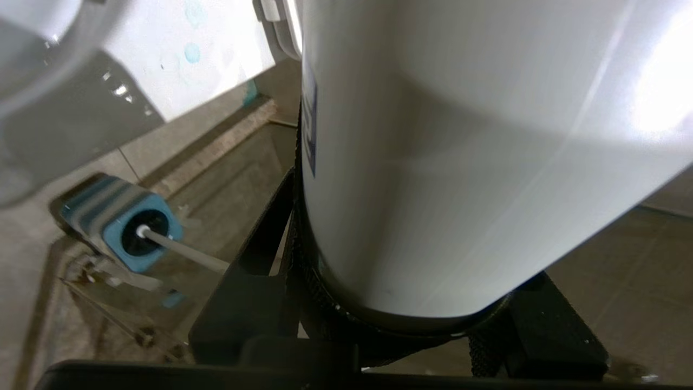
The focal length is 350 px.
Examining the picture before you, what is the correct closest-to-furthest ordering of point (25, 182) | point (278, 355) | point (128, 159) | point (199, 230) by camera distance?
1. point (278, 355)
2. point (25, 182)
3. point (128, 159)
4. point (199, 230)

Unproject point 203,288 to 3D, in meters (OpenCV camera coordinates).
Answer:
(-0.222, 0.139, 0.531)

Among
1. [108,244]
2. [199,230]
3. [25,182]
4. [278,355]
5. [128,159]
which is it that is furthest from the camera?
[199,230]

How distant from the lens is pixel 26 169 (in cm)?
21.4

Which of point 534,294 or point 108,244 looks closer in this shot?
point 534,294

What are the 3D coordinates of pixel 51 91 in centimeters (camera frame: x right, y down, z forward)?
(-18.6, -6.6, 21.5)

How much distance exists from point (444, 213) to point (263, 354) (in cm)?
4.0

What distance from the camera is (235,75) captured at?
0.323 meters

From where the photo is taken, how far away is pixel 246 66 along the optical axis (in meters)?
0.331

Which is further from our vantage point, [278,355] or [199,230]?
[199,230]

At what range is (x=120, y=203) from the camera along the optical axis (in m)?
0.539

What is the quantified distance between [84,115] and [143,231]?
0.369 metres

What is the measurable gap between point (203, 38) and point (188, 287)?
0.391 meters

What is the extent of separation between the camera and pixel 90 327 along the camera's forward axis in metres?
0.642

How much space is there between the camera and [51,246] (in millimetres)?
591

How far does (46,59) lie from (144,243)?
378mm

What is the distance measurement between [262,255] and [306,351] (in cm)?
3.0

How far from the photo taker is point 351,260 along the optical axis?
0.222ft

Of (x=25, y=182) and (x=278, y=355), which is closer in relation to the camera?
(x=278, y=355)

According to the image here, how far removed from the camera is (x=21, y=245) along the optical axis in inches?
21.83

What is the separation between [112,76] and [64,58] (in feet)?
0.101

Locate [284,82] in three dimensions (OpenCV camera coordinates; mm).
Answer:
(-150, -265, 809)

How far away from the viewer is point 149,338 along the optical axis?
1.603ft
